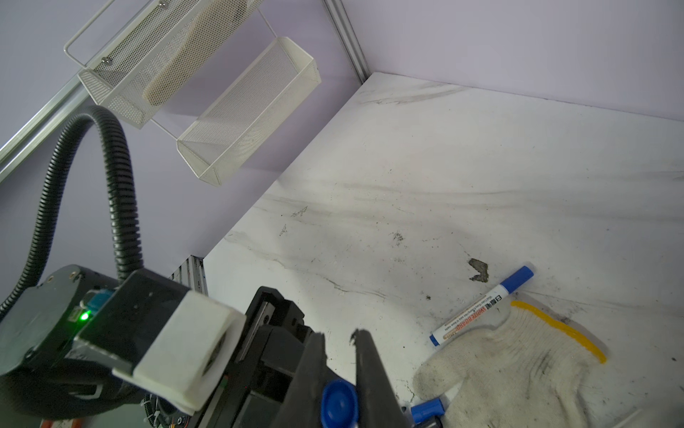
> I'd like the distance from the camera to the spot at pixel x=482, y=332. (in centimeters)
27.3
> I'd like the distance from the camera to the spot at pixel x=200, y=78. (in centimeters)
52.1
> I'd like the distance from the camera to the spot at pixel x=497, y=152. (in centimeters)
37.6
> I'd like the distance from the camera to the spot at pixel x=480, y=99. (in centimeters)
44.5
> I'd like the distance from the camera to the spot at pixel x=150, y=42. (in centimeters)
45.0
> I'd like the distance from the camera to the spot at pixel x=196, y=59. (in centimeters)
41.1
